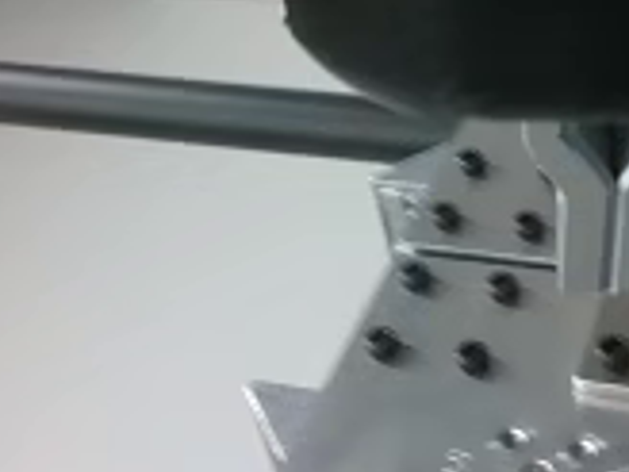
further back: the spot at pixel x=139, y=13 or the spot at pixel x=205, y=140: spot at pixel x=139, y=13
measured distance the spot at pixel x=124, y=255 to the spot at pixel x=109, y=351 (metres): 0.17
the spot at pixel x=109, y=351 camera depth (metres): 1.46
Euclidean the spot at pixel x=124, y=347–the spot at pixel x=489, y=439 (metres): 1.17
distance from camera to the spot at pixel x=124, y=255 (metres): 1.58
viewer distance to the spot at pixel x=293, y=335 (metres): 1.41
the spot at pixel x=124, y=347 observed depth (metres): 1.46
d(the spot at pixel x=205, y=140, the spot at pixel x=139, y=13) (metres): 1.52
